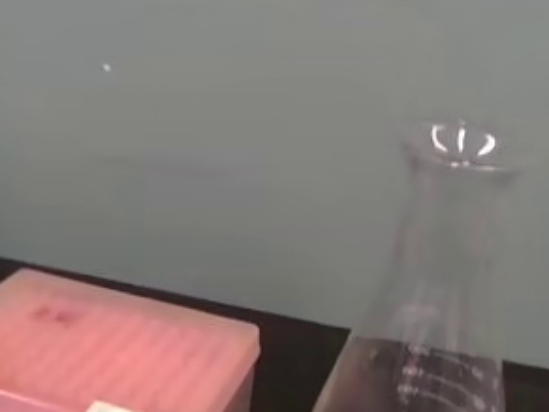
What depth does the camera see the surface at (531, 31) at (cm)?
57.8 cm
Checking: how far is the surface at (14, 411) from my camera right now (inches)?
9.9 in
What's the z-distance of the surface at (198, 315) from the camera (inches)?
12.4 in
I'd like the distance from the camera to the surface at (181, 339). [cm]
29.8 cm
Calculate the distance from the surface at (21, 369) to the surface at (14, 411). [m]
0.021 m
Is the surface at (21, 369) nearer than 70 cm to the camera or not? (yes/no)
yes
